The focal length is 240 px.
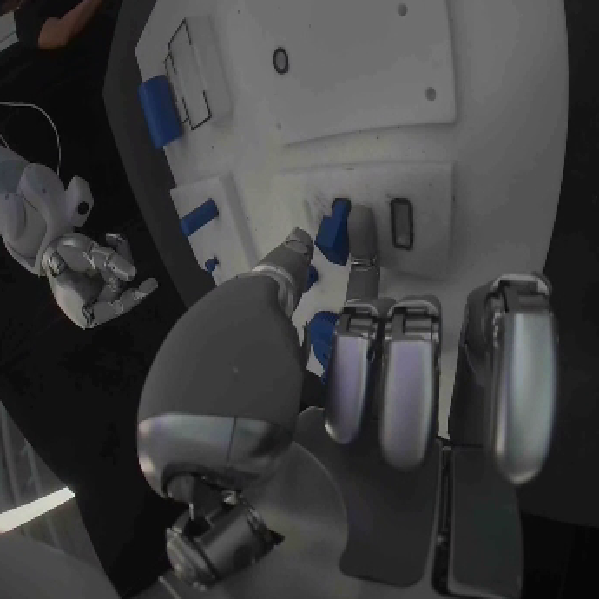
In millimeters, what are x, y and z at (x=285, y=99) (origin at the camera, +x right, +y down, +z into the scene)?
(-10, -92, 115)

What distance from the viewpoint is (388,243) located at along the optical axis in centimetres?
12.4

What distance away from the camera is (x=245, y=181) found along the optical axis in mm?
188

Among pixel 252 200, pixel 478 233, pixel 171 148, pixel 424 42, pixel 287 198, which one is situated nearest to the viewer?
pixel 424 42

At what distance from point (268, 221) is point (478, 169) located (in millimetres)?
161

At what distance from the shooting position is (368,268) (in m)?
0.125

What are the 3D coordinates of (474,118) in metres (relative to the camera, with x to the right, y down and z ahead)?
(0.074, -0.060, 0.068)

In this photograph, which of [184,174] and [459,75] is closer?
[459,75]

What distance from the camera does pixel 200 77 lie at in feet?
0.431

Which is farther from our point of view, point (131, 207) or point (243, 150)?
point (131, 207)

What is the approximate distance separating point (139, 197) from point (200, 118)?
48.5 cm

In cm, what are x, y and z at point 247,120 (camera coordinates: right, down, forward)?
(-4.1, -10.6, 15.1)

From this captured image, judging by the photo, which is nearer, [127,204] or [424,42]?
[424,42]

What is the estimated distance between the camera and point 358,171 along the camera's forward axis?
0.367 feet

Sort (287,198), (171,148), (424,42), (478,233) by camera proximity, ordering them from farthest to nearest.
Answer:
(171,148) > (287,198) > (478,233) > (424,42)

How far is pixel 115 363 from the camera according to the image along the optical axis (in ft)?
1.829

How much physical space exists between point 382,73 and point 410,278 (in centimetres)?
9.6

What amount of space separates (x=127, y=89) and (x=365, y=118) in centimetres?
44.1

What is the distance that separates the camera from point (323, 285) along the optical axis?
200mm

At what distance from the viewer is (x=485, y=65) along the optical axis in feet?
0.175

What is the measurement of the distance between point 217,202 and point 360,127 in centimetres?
15.7

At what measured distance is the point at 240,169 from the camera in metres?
0.185

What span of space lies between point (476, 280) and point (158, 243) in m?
0.663
